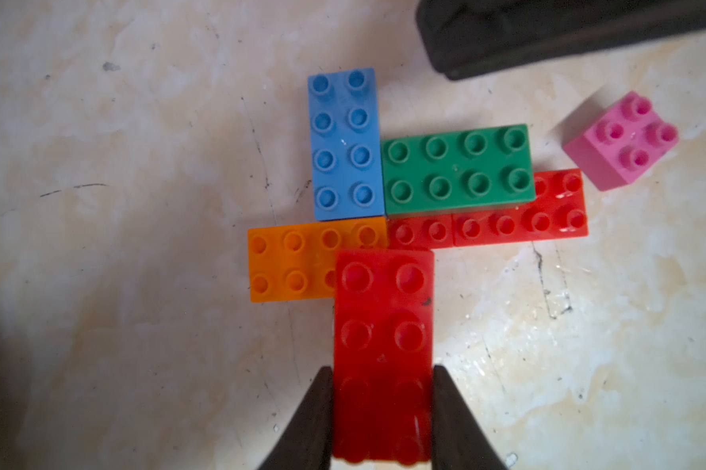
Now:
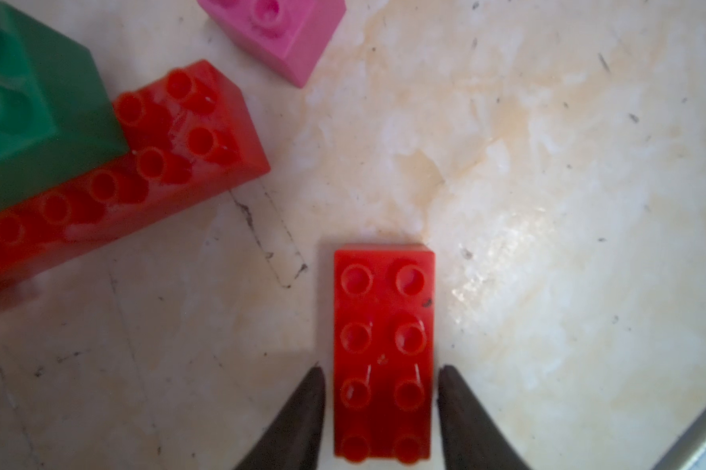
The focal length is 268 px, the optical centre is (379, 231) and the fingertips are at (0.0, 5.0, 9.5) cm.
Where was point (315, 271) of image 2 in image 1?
[577, 313]
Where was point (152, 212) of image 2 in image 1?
[486, 240]
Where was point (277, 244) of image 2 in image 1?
[554, 286]
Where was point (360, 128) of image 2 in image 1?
[635, 229]
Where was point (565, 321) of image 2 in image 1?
out of view
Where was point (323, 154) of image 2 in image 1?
[604, 238]
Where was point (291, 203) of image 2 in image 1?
[572, 263]
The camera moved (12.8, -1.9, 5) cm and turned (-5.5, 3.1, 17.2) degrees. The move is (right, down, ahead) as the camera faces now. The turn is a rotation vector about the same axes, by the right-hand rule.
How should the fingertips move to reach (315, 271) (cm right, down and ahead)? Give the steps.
Match in image 1: (577, 313)
Lens distortion: small
With the camera's turn undone = (577, 313) rotated by (5.5, -3.1, -17.2) degrees = (564, 227)
Shift in x = 564 - 315 = 249 px
Pixels from centre = 564 - 379 = 185 px
Depth = (focal length * move right - pixels from centre * move ahead) / shift = (268 * 12.8 - 185 * 5) / 249 = (3430.4 - 925) / 249 = 2505.4 / 249 = 10.1 cm
Right of the camera = (x - centre x) * depth / focal length = (315 - 379) * 10.1 / 268 = -2.4 cm
Down from the camera = (y - centre y) * depth / focal length = (271 - 231) * 10.1 / 268 = 1.5 cm
Offset = (right, down, depth) - fingertips = (-2.4, 1.5, 10.1) - (0.0, 5.0, 9.5) = (-2.4, -3.5, 0.6) cm
Is that point where the fingertips would close? no
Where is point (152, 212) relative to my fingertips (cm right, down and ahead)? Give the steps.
Match in image 1: (486, 240)
Lens distortion: small
With the camera's turn undone = (486, 240) rotated by (5.5, -3.1, -17.2) degrees = (465, 185)
Shift in x = 465 - 152 = 313 px
Pixels from centre = 465 - 379 = 86 px
Depth = (focal length * move right - pixels from centre * move ahead) / shift = (268 * 12.8 - 86 * 5) / 313 = (3430.4 - 430) / 313 = 3000.4 / 313 = 9.6 cm
Right of the camera = (x - centre x) * depth / focal length = (152 - 379) * 9.6 / 268 = -8.1 cm
Down from the camera = (y - centre y) * depth / focal length = (212 - 231) * 9.6 / 268 = -0.7 cm
Offset = (right, down, depth) - fingertips = (-8.1, -0.7, 9.6) - (0.0, 5.0, 9.5) = (-8.1, -5.7, 0.1) cm
Is that point where the fingertips would close? no
